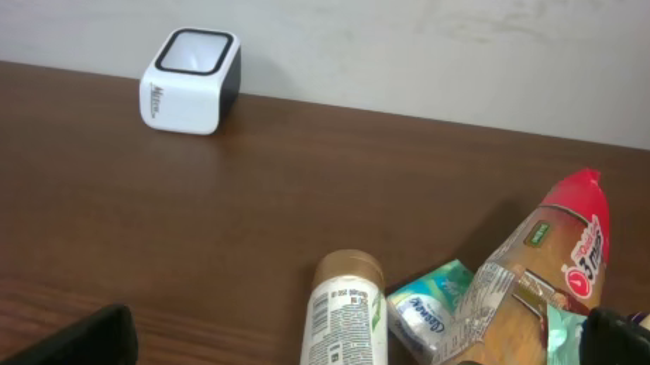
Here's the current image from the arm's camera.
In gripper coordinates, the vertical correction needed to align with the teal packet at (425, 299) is 13.1cm down.
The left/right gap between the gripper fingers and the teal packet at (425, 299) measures 4.3cm right.
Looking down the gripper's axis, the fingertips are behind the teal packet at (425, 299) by 15.9cm.
